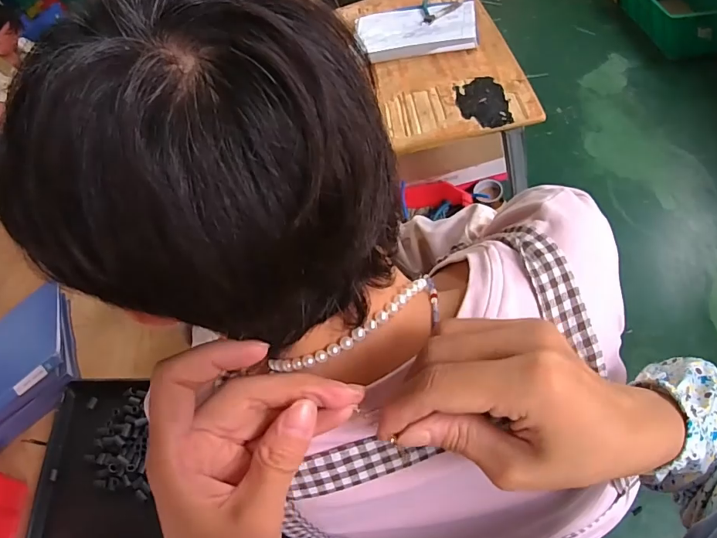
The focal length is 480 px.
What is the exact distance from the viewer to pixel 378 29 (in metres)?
1.05

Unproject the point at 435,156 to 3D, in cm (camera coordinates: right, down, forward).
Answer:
(21.5, -30.2, 126.9)

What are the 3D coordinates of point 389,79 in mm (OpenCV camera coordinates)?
(77, -395, 950)

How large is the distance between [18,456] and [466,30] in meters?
1.23

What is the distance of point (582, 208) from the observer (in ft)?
0.96

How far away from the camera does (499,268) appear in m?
0.27

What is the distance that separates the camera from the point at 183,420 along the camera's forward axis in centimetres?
18.1

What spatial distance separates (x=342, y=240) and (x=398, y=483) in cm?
15.1

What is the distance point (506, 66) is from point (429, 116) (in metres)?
0.21

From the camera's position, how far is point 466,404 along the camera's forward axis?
0.18 metres

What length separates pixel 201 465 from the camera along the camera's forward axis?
0.597 feet

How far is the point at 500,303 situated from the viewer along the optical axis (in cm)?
25.3

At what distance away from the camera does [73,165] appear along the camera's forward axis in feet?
0.47

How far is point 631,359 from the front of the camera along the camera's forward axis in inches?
43.61

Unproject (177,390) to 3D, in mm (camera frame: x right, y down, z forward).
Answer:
(-73, 50, 181)
